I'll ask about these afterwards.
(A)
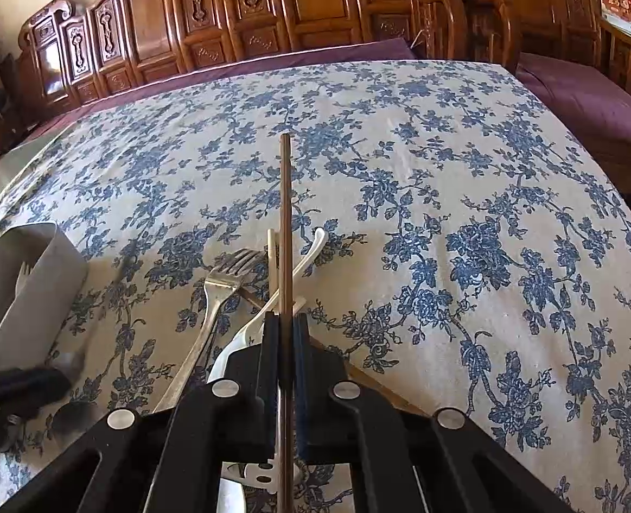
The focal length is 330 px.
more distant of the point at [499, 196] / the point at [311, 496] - the point at [499, 196]
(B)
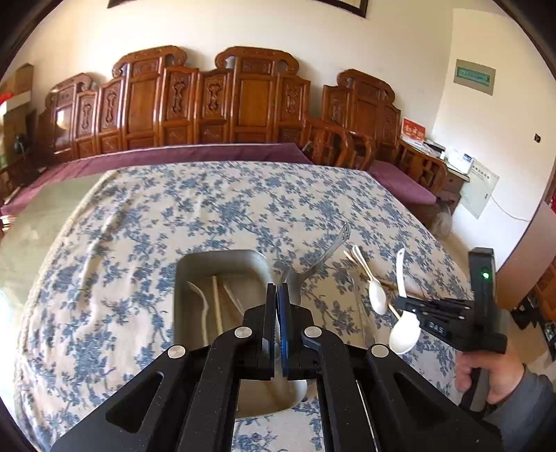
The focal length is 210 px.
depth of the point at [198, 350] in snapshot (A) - 19.7 cm
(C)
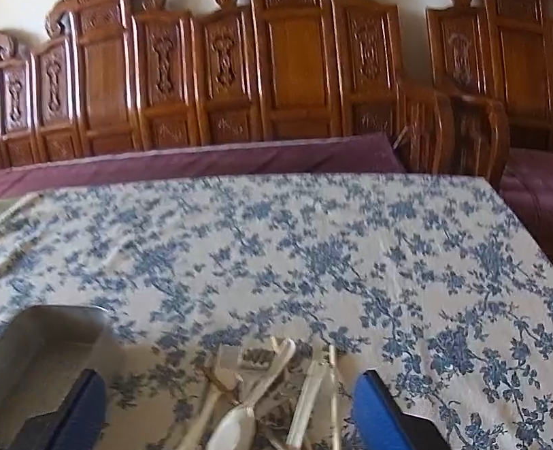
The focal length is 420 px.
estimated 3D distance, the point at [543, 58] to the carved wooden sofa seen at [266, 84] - 101.5 cm
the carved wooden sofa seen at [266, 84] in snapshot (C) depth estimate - 137.1 cm
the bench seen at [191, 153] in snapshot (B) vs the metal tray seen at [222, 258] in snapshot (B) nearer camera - the metal tray
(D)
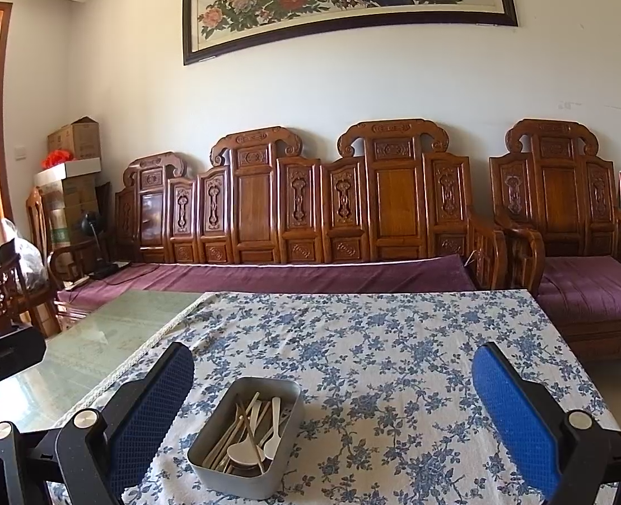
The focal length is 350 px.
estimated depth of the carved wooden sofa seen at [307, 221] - 166.9 cm
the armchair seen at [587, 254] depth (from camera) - 125.6 cm
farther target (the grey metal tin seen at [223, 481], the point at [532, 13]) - the point at [532, 13]
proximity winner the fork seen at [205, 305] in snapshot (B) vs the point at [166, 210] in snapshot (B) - the fork seen at [205, 305] in snapshot (B)
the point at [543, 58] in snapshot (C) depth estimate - 119.3 cm
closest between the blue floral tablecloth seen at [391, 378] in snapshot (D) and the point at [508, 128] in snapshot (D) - the blue floral tablecloth seen at [391, 378] in snapshot (D)
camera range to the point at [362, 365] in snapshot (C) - 37.0 cm
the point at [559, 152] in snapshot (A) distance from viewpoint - 28.7 cm
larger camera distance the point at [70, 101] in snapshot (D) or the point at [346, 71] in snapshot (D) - the point at [70, 101] in snapshot (D)
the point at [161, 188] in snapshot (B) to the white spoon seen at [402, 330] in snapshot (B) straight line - 59.7 cm
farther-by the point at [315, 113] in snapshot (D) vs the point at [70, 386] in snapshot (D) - 101.3 cm
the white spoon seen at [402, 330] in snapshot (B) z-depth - 24.0 cm
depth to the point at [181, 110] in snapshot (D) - 181.3 cm
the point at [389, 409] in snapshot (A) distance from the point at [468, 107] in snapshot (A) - 41.4 cm
